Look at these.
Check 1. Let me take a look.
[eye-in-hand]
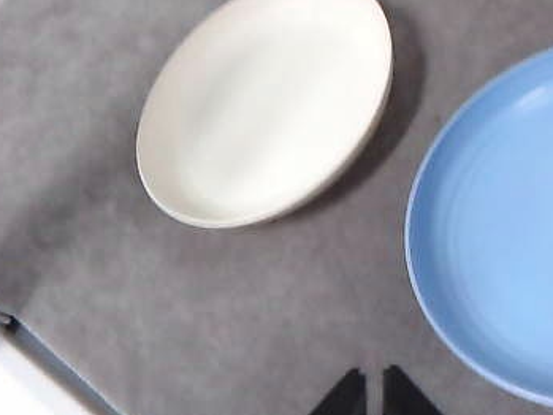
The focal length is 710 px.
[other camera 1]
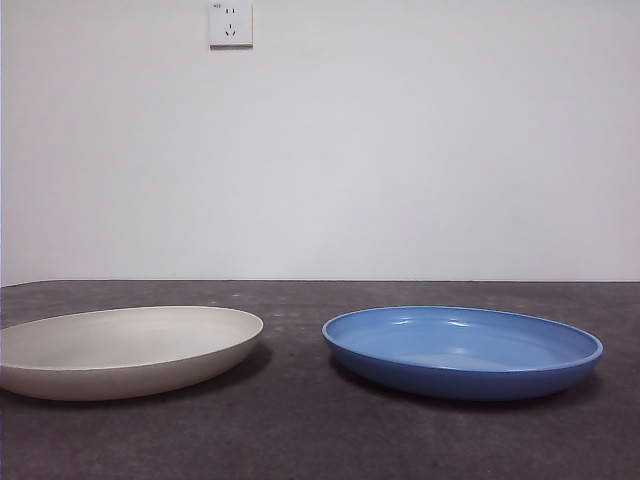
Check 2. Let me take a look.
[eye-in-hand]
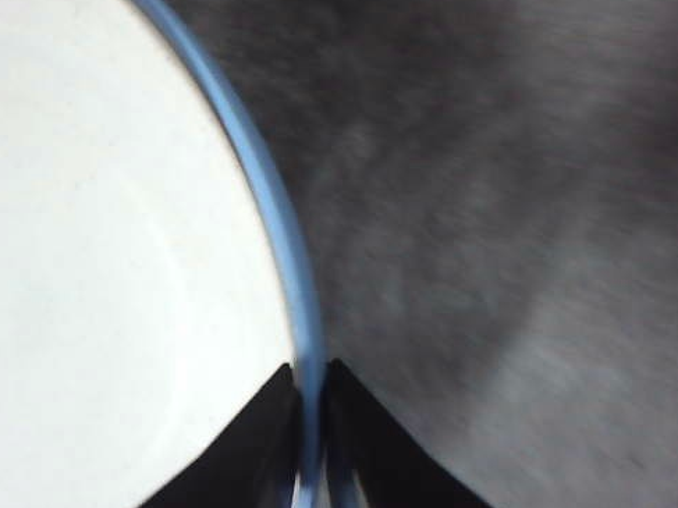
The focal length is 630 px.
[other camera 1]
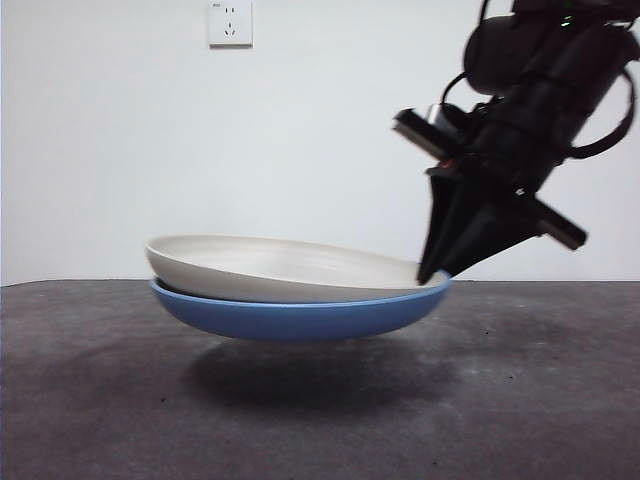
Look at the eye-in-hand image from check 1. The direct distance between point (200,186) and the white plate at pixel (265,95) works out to 0.080m.
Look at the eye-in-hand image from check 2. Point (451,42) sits 0.162m from the camera.
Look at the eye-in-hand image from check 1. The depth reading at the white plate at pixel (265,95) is 0.514m.
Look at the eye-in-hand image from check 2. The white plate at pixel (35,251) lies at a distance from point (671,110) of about 0.155m.
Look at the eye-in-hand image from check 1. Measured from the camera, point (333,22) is 0.499m away.
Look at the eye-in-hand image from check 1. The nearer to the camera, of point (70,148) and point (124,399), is point (124,399).
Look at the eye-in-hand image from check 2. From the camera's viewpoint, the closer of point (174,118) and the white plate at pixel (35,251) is point (174,118).
